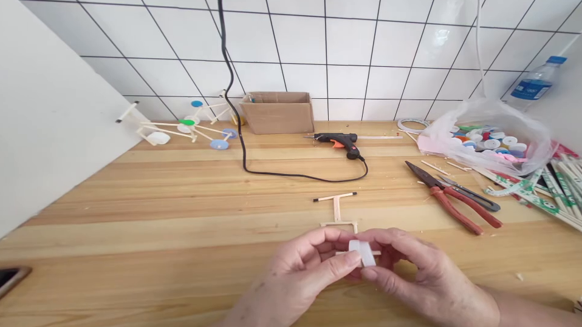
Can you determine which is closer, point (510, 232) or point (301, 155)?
point (510, 232)

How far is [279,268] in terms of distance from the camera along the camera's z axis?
0.173m

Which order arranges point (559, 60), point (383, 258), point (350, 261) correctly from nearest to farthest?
point (350, 261)
point (383, 258)
point (559, 60)

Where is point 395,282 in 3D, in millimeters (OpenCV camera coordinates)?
(88, 139, 148)

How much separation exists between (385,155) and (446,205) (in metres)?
0.182

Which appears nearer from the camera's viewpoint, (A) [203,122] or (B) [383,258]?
(B) [383,258]

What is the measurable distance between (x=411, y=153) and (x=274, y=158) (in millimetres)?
302

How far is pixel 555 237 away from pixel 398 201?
9.36 inches

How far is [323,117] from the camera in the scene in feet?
1.777

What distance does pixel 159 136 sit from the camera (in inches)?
20.17

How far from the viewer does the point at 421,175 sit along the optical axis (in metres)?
0.303

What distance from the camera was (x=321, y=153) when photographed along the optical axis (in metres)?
0.419

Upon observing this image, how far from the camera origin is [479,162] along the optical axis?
11.40 inches

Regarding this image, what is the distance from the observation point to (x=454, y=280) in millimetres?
126

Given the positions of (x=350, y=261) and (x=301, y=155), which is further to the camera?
(x=301, y=155)

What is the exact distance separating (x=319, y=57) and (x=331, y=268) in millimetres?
490

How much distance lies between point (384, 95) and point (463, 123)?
24.7cm

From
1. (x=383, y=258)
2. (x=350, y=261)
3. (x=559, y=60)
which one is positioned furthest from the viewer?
(x=559, y=60)

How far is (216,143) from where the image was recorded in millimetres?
463

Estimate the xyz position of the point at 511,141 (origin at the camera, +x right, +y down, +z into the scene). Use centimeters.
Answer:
(50.8, -7.0, 31.6)

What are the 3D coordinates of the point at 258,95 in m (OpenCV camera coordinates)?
(-0.070, -0.217, 0.499)

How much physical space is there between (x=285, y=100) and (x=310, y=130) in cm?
11.2

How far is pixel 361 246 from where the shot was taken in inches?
6.98
